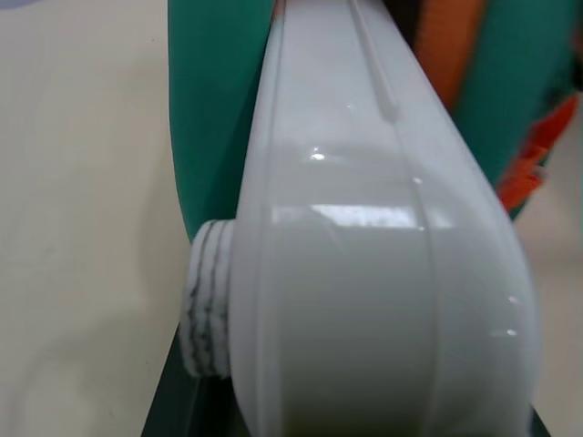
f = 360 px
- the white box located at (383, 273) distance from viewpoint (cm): 6
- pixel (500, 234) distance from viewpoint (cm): 6
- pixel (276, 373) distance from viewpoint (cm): 6
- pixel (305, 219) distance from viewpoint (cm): 6
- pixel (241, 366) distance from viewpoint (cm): 6
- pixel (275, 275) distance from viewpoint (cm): 6
